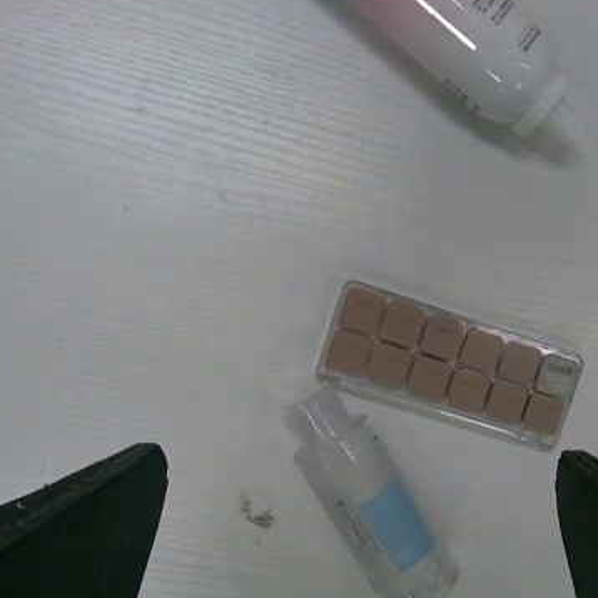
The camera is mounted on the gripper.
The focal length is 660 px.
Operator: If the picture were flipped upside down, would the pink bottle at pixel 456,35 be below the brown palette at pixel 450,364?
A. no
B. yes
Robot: B
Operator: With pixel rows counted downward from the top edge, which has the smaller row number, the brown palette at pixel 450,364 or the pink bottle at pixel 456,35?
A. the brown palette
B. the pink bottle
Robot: B
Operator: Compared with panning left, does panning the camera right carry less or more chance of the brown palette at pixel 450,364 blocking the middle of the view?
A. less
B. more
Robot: B
